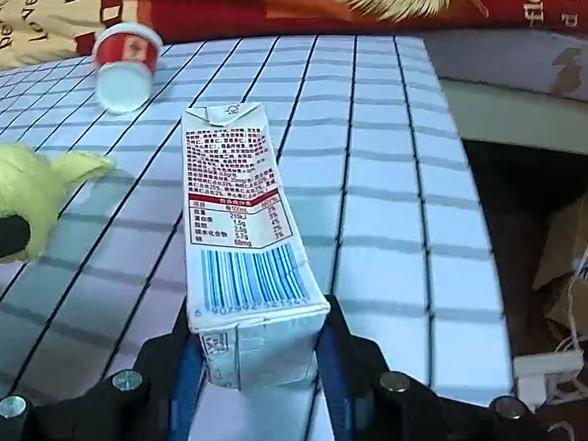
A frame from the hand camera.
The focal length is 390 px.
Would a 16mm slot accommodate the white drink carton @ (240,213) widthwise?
nope
